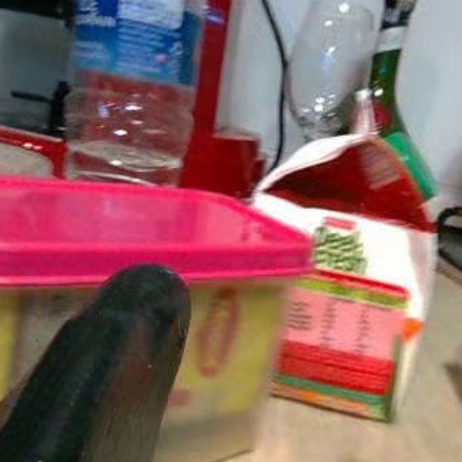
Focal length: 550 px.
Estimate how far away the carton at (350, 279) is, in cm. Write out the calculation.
Actual size: about 9.6 cm
Edge pixels: (335, 136), (365, 418)
Size in the image = sqrt((365 - 335)^2 + (418 - 136)^2) = 284 px
Distance from the camera = focal length * actual size / size in the image = 550 * 9.6 / 284 = 18.6 cm
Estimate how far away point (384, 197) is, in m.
0.182
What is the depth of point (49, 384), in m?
0.062
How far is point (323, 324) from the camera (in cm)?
17.9
